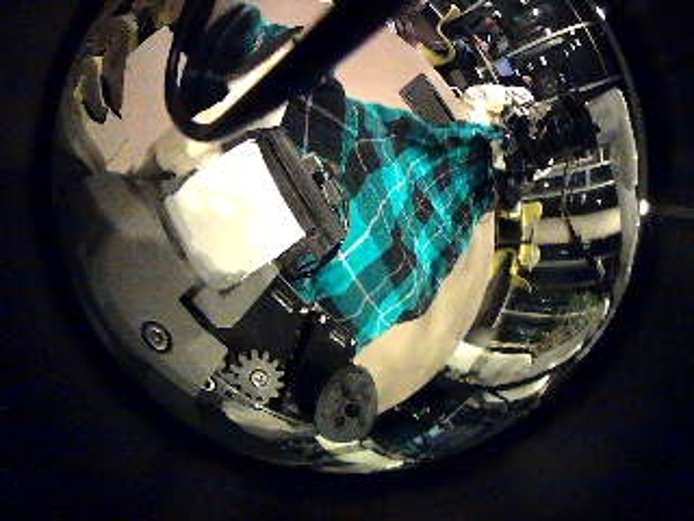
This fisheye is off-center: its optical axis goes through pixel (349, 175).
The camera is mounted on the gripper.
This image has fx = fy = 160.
Distance of the spot at [358, 74] from the lens? (in mm) Return JSON.
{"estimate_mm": 218}
Distance of the spot at [367, 68] from the lens? (in mm) Return JSON.
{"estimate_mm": 231}
Distance of the spot at [467, 257] from the lens? (in mm) Return JSON.
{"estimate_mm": 275}
Distance of the spot at [406, 31] from the lens? (in mm) Return JSON.
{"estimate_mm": 482}
Distance of the spot at [454, 96] from the lens? (in mm) Return JSON.
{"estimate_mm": 370}
Distance of the spot at [404, 100] from the lens? (in mm) Return JSON.
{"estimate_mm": 254}
distance from camera to the spot at [473, 276]? (in mm) Return JSON.
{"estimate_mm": 287}
